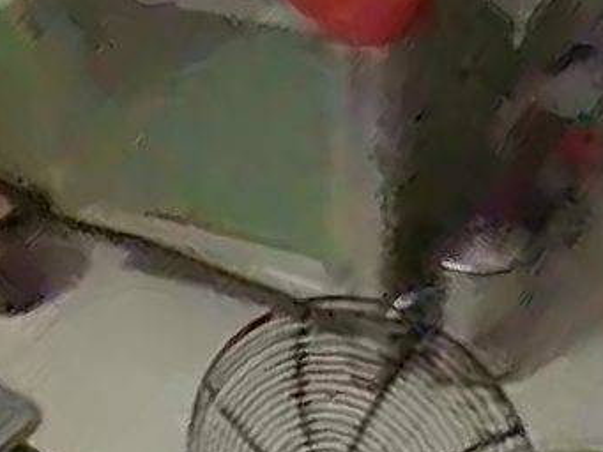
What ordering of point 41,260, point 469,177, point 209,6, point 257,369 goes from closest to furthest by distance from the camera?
point 257,369, point 209,6, point 469,177, point 41,260

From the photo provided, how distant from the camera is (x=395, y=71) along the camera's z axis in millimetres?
772

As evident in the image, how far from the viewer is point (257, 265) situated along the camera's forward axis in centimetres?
90.4

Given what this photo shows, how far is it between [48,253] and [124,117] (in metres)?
0.231

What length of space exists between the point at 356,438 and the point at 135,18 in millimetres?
393

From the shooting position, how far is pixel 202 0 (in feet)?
2.454

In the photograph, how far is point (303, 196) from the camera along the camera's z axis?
84.8 cm

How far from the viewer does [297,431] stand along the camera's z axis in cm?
53.3

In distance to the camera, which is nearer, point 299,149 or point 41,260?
point 299,149

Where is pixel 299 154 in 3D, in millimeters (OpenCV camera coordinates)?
(-1, -54, 828)

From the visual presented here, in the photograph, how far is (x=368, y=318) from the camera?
53.8 cm

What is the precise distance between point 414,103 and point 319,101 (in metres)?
0.069

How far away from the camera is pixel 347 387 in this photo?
0.543 m

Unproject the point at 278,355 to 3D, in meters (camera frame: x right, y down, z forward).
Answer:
(-0.011, 0.062, 0.530)

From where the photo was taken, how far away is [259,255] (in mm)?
898

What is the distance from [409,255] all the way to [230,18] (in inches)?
8.94

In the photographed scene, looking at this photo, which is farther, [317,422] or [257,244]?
[257,244]

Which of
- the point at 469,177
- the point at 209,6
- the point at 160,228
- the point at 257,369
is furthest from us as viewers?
the point at 160,228

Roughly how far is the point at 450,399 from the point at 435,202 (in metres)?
0.302

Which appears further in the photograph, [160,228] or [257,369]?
[160,228]

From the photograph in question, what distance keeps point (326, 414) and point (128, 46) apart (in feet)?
1.262

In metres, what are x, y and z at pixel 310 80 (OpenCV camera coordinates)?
(0.006, -0.104, 0.786)

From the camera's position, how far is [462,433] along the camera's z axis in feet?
1.769
